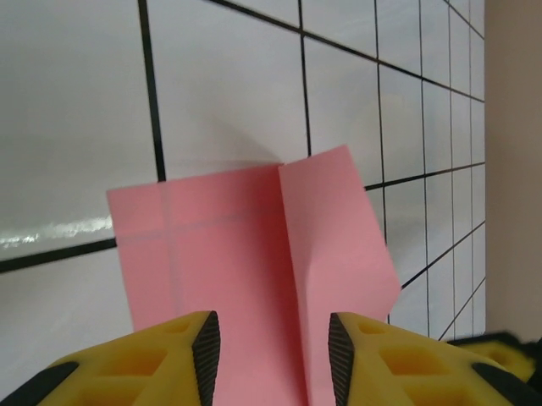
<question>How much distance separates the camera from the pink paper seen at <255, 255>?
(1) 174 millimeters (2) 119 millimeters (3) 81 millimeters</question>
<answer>1</answer>
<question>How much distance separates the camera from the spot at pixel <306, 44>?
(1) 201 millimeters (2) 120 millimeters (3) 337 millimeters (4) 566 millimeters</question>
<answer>1</answer>
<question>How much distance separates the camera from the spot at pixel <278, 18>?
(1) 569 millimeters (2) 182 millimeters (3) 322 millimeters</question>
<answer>2</answer>
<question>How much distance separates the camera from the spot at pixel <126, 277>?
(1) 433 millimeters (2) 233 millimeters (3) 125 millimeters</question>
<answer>3</answer>
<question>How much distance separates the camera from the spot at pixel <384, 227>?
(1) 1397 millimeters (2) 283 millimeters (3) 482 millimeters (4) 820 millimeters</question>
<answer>2</answer>
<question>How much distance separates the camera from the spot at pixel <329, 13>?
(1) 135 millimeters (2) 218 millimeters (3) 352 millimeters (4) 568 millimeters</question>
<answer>2</answer>
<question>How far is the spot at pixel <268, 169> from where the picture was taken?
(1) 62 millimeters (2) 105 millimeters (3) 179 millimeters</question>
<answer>3</answer>
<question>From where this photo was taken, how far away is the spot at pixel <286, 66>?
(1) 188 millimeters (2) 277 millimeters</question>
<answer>1</answer>
